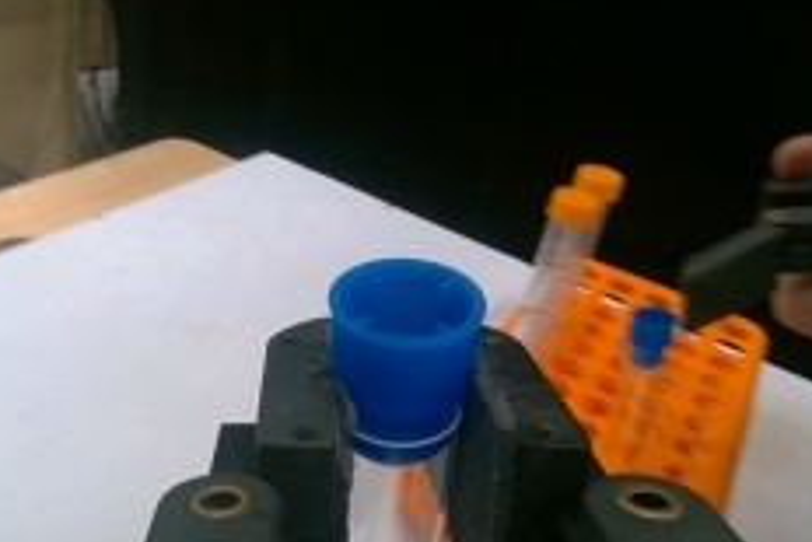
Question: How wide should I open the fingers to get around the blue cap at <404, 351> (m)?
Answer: 0.017

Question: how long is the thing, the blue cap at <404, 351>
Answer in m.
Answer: 0.026

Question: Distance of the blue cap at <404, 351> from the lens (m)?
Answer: 0.089

